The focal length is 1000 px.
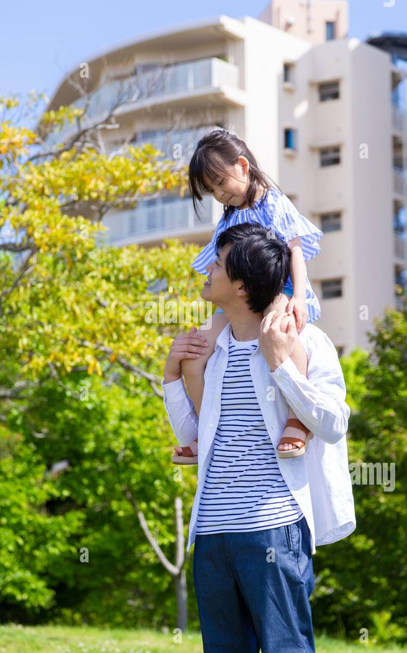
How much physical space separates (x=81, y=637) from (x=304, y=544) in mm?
9477

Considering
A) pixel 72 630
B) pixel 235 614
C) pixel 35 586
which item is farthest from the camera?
pixel 35 586

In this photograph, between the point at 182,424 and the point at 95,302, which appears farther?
the point at 95,302

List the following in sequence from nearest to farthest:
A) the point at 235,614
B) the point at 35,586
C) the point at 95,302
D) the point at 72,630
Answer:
the point at 235,614 < the point at 95,302 < the point at 72,630 < the point at 35,586

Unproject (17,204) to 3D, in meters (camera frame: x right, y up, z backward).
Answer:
(-1.99, 1.30, -10.65)

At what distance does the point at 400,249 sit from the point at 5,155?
87.6ft

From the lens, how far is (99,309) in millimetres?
9864

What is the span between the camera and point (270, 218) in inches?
141

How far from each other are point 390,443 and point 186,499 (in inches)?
262

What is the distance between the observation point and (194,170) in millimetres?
3541

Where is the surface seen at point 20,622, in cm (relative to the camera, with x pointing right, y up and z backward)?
(-427, -689, -2303)

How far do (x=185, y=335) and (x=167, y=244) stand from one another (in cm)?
911

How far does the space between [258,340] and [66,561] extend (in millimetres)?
19784

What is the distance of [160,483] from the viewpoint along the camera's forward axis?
61.6 feet

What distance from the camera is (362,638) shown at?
44.4 feet

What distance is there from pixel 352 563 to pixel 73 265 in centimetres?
832

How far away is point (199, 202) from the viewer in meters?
3.93

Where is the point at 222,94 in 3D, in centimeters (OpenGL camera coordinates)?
(57, 719, -3100)

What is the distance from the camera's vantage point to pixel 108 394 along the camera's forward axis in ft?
57.0

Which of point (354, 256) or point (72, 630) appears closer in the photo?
point (72, 630)

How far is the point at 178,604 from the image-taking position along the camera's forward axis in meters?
20.2

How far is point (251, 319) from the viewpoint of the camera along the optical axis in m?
3.24

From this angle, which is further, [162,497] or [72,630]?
[162,497]
